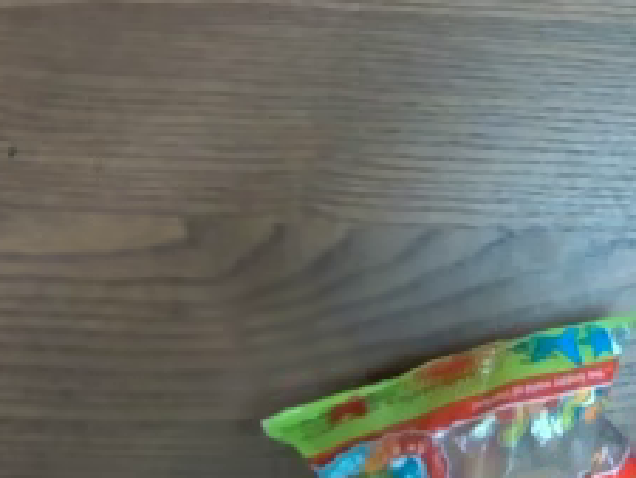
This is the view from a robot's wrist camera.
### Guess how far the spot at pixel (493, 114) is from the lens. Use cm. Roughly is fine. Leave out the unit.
38

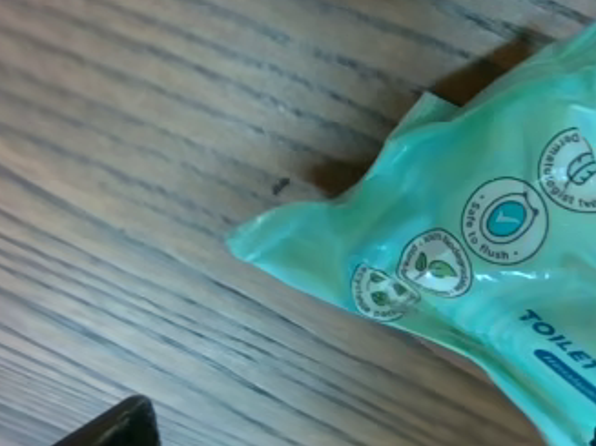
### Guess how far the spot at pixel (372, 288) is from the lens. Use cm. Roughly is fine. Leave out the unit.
11

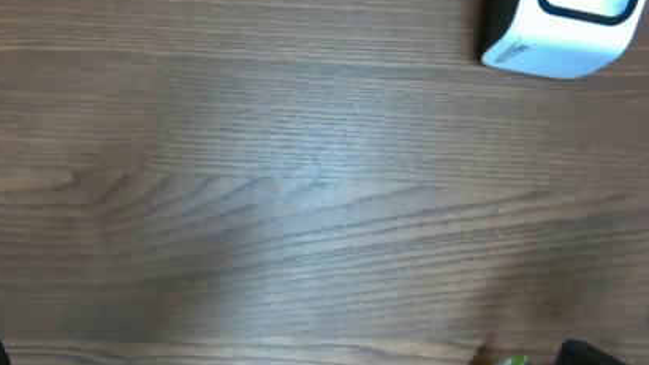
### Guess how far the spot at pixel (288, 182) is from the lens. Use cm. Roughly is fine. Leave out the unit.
39

